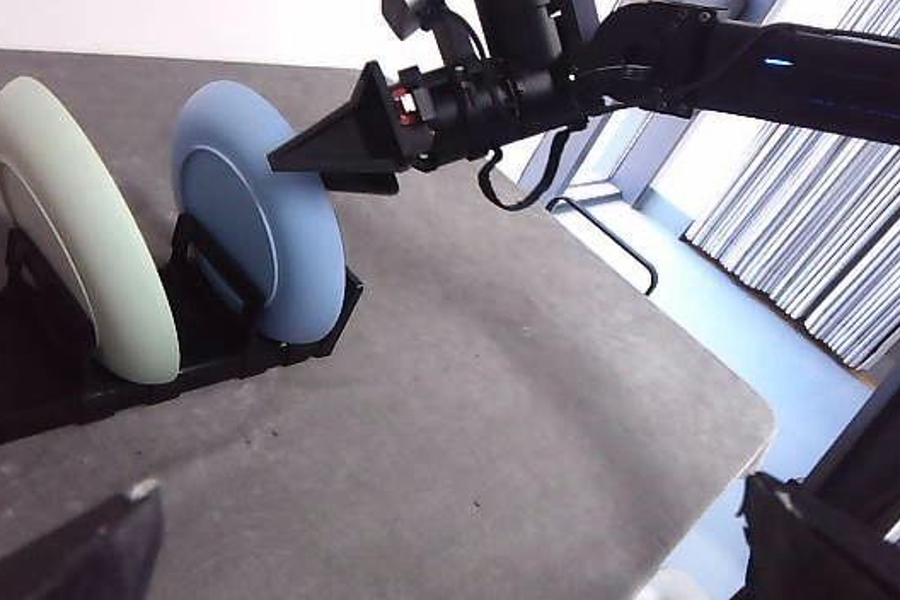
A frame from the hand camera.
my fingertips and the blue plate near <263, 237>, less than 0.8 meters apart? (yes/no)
Yes.
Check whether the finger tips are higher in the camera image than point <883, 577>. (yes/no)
Yes.
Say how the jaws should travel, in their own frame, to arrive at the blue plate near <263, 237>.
0.128 meters to the left / 0.061 meters down / 0.393 meters forward.
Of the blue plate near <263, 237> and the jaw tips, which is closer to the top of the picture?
The blue plate near <263, 237>.
